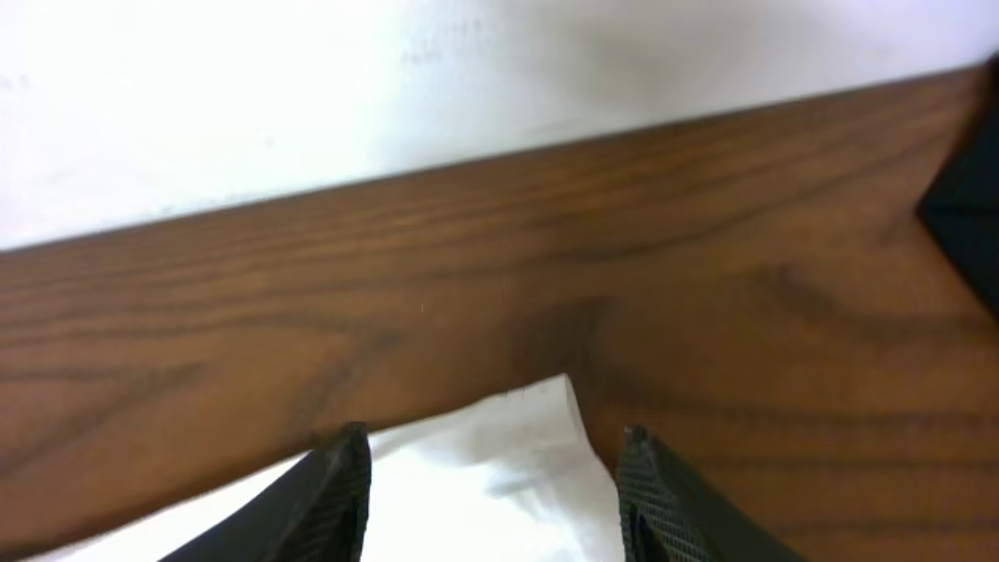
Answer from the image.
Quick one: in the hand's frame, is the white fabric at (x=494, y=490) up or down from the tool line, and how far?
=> 5.4 centimetres down
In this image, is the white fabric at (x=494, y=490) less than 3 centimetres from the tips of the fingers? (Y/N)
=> N
